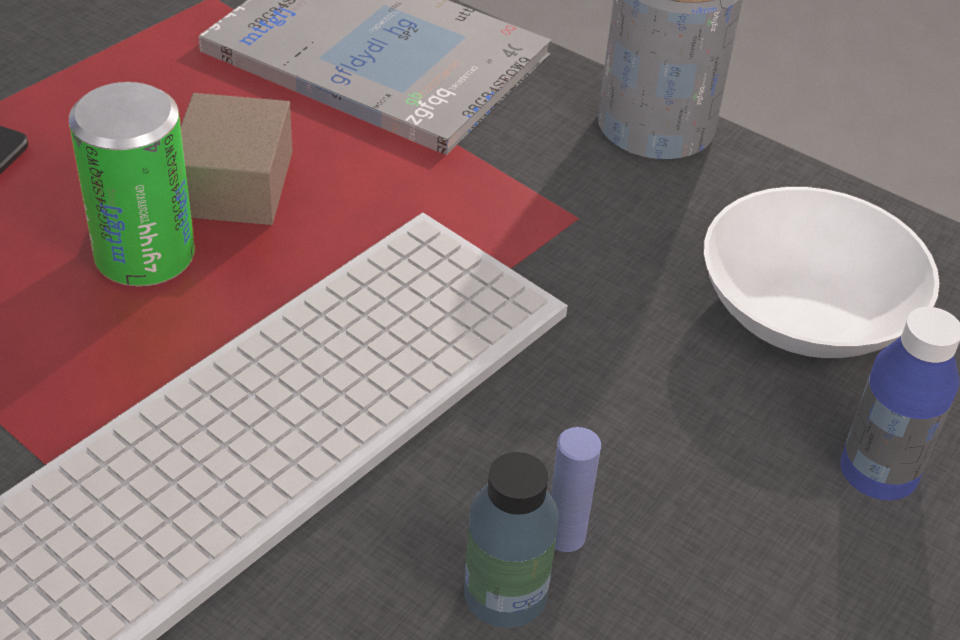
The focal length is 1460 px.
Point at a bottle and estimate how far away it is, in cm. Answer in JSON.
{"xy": [511, 543], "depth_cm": 73.6}
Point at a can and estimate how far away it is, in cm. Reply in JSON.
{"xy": [133, 182], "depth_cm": 89.2}
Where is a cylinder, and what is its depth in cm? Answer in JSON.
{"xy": [574, 485], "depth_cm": 78.1}
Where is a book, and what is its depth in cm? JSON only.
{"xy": [384, 59], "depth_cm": 113.0}
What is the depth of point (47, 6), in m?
1.184
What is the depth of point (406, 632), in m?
0.782
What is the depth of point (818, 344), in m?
0.891
